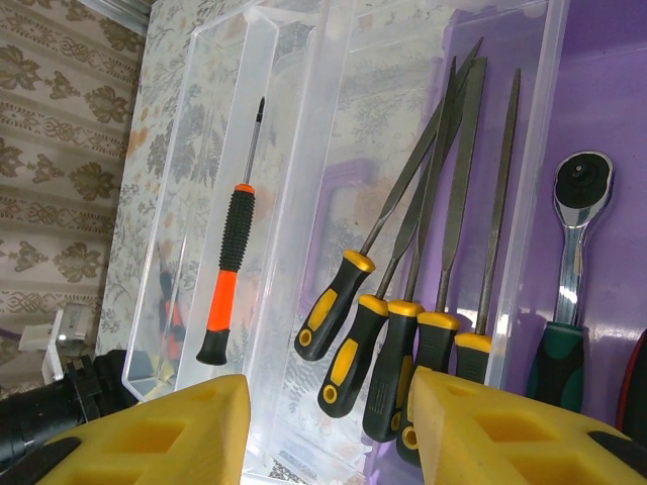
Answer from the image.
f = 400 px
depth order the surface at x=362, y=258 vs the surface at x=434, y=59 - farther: The surface at x=434, y=59
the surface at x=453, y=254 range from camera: 16.7 cm
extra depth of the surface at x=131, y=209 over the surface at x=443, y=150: 41.1 cm
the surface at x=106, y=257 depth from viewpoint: 69.5 cm
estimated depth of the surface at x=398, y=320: 16.9 cm
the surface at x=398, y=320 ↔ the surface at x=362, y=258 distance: 3.8 cm
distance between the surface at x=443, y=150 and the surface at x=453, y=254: 4.9 cm
